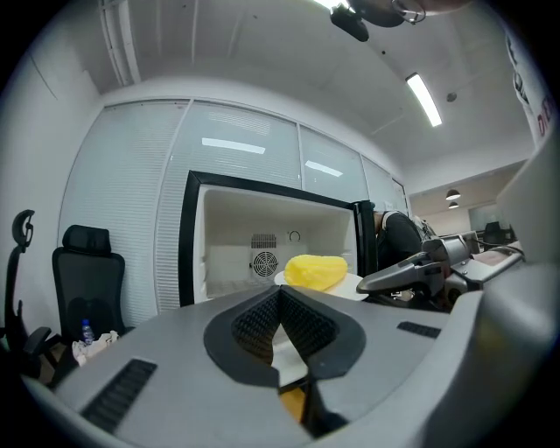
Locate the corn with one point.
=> column 317, row 271
